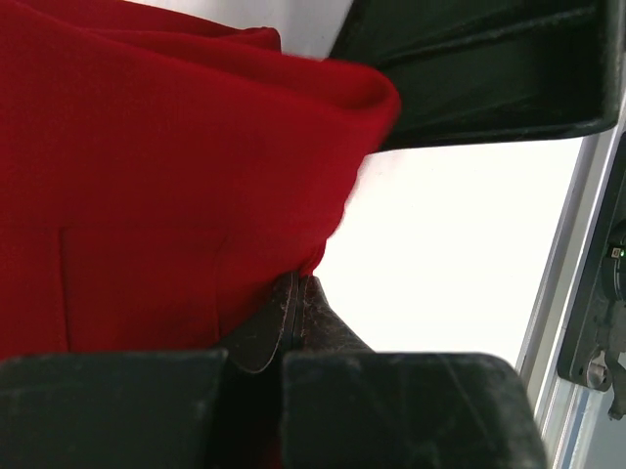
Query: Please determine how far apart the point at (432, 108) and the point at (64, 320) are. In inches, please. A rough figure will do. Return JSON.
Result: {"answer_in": 5}
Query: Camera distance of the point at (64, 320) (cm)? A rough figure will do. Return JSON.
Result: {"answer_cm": 11}
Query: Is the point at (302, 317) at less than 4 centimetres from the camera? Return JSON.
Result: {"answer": false}
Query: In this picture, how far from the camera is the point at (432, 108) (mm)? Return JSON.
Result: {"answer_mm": 94}
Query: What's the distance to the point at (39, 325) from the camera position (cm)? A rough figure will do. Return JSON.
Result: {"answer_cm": 11}
